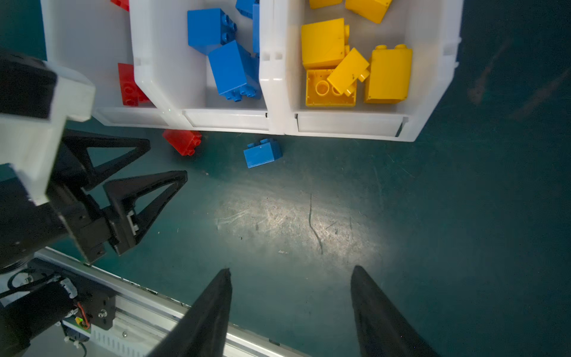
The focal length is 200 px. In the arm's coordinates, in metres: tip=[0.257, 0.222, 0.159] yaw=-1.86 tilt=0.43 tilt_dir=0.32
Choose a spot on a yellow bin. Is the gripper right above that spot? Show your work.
Yellow bin: pixel (348, 123)
Going straight down, the gripper lands at: (315, 198)
Gap right in the image ≈ 0.033 m
Gap up in the image ≈ 0.078 m
Image right, in the arm's axes = (cos(yaw), sin(yaw)) = (cos(-1.86), sin(-1.86)) = (-0.285, -0.958)
Image up, in the arm's axes = (-sin(yaw), cos(yaw)) = (0.958, -0.285)
Move = gap right * image right + gap up * image up = 0.033 * (-0.285, -0.958) + 0.078 * (0.958, -0.285) = (0.065, -0.054) m
New position = tip + move = (0.257, 0.222) + (0.065, -0.054) = (0.322, 0.168) m
Length of the move = sqrt(0.065^2 + (-0.054)^2) = 0.085 m
Lined up (within 0.02 m)? 0.085 >= 0.02, so no
